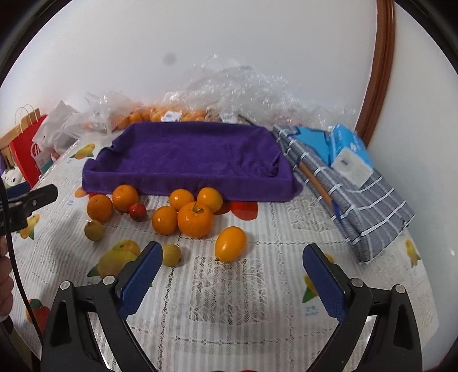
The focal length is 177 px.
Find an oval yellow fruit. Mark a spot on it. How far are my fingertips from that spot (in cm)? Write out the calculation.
Where the fingertips would meet: at (233, 243), depth ≈ 12.9 cm
Oval yellow fruit: at (230, 243), depth ≈ 17.8 cm
Ahead = object depth − fingertip depth = 17.8 − 12.9 = 4.9 cm
Right of the fingertips ≈ -0.3 cm
Down from the fingertips ≈ 1.4 cm
Distance = √(ahead² + right² + down²) = √(4.9² + (-0.3)² + 1.4²) = 5.1 cm
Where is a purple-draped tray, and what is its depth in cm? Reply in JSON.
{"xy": [188, 154], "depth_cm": 33.0}
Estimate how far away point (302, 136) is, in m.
0.356
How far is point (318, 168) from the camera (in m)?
0.265
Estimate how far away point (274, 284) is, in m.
0.171
